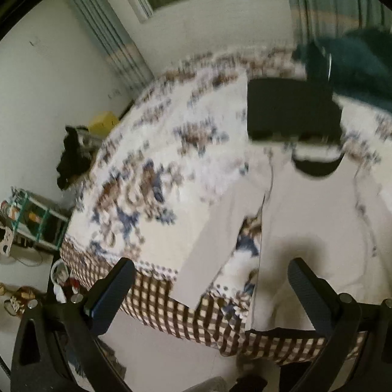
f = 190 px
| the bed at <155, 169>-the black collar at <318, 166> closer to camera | The black collar |
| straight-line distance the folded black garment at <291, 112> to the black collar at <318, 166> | 17.3 centimeters |
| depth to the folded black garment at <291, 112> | 42.8 centimeters |
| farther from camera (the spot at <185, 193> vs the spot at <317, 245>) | The spot at <185, 193> |
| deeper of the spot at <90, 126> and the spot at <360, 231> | The spot at <90, 126> |
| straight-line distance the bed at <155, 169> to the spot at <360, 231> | 64.9 centimeters |
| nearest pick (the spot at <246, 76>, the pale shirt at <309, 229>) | The pale shirt at <309, 229> |
